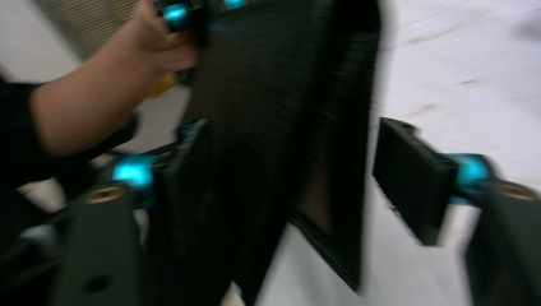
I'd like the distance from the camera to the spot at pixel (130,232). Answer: 58 millimetres.
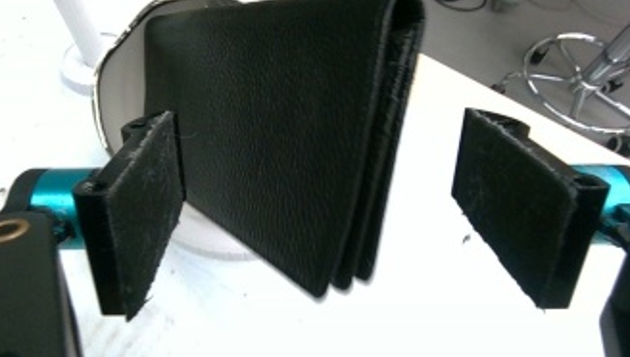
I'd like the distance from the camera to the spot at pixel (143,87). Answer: 246 millimetres.
